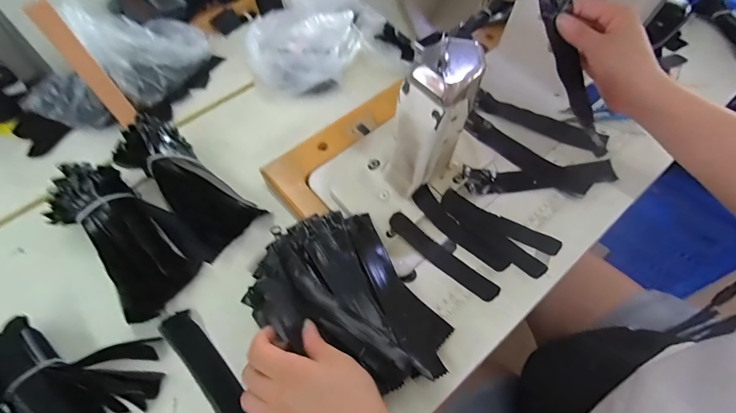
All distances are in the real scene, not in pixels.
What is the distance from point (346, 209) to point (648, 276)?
1.466 ft

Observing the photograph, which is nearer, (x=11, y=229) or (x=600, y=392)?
(x=600, y=392)

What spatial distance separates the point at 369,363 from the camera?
35.0cm

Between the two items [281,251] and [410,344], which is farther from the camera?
[281,251]

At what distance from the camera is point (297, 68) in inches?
22.30

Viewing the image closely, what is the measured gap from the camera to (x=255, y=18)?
72.3 cm

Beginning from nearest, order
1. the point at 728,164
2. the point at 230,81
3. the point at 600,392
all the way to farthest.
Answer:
1. the point at 728,164
2. the point at 600,392
3. the point at 230,81

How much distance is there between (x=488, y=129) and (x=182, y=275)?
1.394 feet

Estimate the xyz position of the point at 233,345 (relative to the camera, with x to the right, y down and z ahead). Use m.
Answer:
(-0.142, 0.147, 0.394)

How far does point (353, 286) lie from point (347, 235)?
0.198ft

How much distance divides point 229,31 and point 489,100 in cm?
52.2

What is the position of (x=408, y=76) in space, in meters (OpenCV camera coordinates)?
(0.037, -0.118, 0.337)

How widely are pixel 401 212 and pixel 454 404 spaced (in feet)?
0.903

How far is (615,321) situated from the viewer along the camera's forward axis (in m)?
0.556

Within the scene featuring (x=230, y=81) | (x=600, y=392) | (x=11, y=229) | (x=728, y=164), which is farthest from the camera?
(x=230, y=81)

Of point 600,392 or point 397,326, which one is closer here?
point 397,326

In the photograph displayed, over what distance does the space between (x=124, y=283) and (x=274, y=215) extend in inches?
6.99

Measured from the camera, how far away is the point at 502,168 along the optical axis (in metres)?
0.484

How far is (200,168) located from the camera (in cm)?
48.6

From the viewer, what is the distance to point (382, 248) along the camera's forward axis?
16.22 inches

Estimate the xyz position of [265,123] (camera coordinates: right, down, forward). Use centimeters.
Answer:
(-16.1, -13.1, 58.7)

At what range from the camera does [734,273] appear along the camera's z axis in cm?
47.6

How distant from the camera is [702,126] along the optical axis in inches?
13.67
